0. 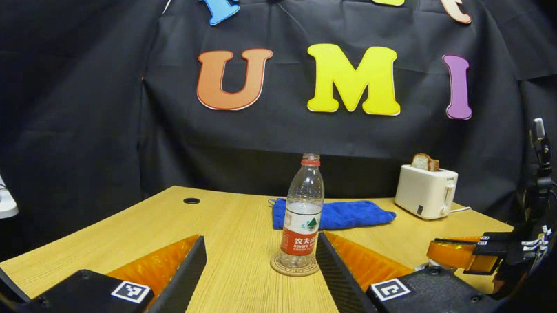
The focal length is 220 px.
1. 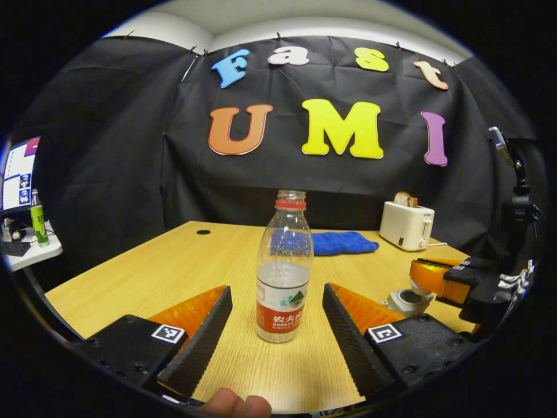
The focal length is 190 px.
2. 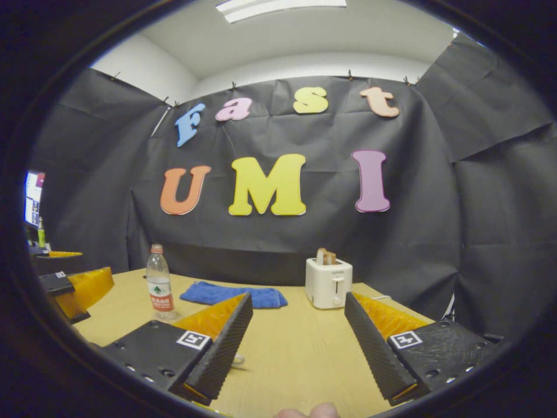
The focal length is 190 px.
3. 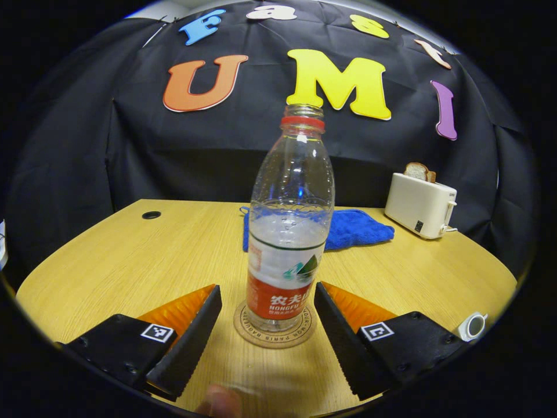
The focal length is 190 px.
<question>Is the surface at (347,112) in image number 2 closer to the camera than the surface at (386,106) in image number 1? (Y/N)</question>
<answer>N</answer>
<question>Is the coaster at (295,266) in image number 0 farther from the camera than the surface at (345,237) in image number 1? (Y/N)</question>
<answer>N</answer>
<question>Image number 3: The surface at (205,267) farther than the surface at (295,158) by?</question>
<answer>13.6 centimeters</answer>
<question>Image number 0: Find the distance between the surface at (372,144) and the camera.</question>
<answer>73.1 centimeters</answer>
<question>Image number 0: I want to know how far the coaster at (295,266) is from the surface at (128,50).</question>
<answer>101.9 centimeters</answer>
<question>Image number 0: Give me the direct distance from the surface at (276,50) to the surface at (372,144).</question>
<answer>54.0 centimeters</answer>
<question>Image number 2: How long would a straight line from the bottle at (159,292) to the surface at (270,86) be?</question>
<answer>134.3 centimeters</answer>
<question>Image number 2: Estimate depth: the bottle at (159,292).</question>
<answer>32.4 centimeters</answer>
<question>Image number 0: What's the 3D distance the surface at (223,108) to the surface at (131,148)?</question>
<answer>42.4 centimeters</answer>
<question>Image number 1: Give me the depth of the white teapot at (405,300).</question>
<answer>19.8 centimeters</answer>
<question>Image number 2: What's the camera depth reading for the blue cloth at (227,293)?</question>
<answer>56.4 centimeters</answer>
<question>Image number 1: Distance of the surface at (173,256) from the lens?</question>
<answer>41.2 centimeters</answer>
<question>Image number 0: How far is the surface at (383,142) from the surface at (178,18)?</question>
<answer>111.0 centimeters</answer>
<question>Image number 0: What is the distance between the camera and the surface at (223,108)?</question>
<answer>78.4 centimeters</answer>
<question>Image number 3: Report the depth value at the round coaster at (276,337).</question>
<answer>13.3 centimeters</answer>
